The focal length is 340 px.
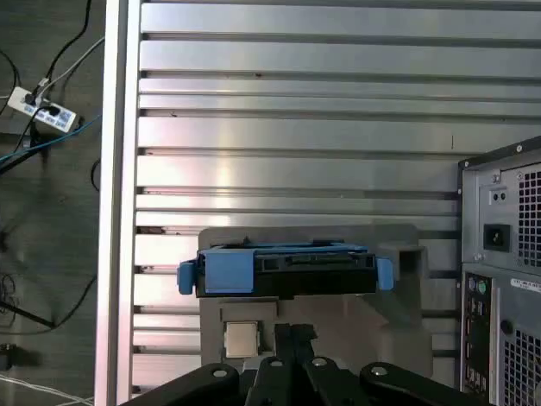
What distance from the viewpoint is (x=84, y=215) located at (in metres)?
1.18

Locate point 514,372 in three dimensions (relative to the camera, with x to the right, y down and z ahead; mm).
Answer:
(191, 133, 263)

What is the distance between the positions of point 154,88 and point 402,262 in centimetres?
30.1

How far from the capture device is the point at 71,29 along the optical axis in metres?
1.23

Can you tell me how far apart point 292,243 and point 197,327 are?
0.13 meters

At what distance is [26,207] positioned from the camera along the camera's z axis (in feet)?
3.86

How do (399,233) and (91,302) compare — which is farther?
(91,302)

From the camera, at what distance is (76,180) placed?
118.6 centimetres

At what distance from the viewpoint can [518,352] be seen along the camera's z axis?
260mm

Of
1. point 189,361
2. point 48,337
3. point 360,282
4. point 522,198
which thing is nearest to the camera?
point 360,282

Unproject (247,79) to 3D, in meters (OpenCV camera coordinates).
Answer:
(-0.024, -0.127, 0.357)

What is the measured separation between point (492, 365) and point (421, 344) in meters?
0.15

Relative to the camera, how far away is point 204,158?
350 millimetres

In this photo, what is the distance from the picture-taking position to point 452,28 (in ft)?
1.18

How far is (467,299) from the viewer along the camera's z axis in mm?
325

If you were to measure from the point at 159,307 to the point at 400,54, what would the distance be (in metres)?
0.36

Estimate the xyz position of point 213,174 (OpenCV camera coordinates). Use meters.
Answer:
(-0.058, -0.028, 0.350)

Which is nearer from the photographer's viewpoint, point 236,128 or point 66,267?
point 236,128

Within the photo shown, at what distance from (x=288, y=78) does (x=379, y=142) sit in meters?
0.12

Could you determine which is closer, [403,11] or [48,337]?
[403,11]

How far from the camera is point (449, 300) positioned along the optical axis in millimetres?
343

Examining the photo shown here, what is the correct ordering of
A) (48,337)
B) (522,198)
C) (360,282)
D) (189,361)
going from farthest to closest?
(48,337), (189,361), (522,198), (360,282)

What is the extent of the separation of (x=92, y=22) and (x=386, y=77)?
4.165 feet
